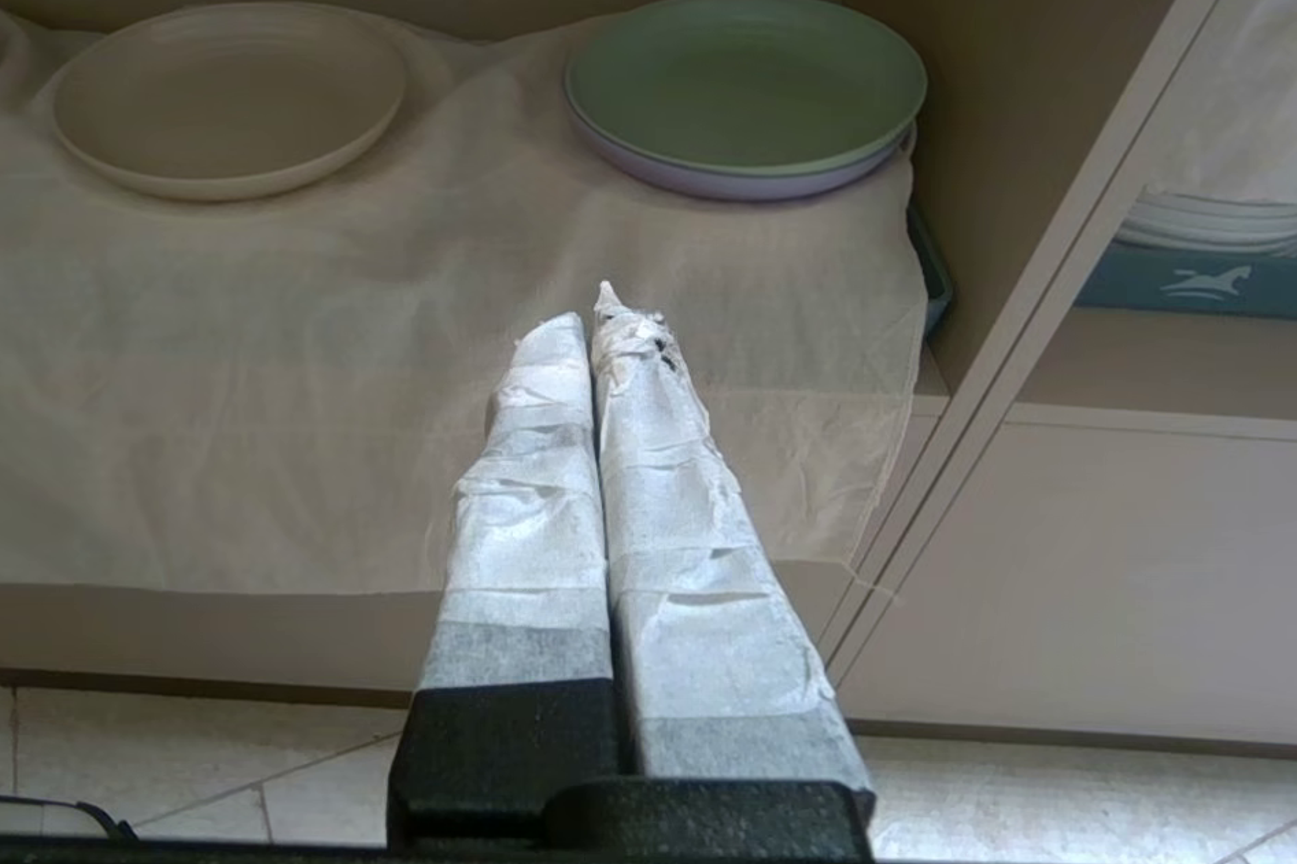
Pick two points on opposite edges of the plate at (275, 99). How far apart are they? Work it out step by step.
Actual size ≈ 19.9 cm
Opposite edges: (53, 114), (407, 91)
Size in pixels = √((407 − 53)² + (114 − 91)²) = 355 px
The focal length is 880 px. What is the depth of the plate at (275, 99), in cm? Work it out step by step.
Depth = focal length × actual size ÷ size in pixels = 880 × 19.9 ÷ 355 = 49.3 cm
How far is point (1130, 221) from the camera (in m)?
0.48
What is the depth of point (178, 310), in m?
0.44
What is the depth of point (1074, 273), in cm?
40.4
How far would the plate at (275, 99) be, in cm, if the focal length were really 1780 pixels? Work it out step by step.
Depth = focal length × actual size ÷ size in pixels = 1780 × 19.9 ÷ 355 = 99.8 cm
